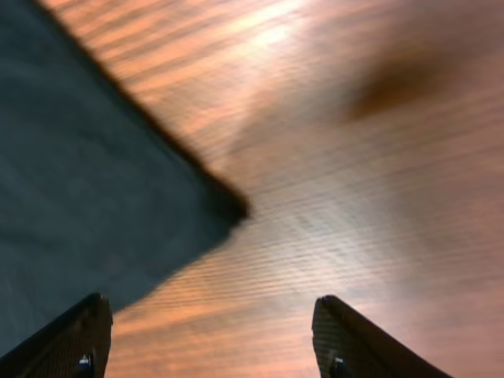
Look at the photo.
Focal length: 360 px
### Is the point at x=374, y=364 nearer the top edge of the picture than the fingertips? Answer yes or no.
No.

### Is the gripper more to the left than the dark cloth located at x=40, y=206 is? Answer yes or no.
no

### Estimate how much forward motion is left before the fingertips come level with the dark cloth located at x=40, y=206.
About 10.3 cm.

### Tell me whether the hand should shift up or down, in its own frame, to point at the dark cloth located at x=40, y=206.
Down.

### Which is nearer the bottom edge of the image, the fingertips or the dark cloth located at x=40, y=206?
The fingertips.

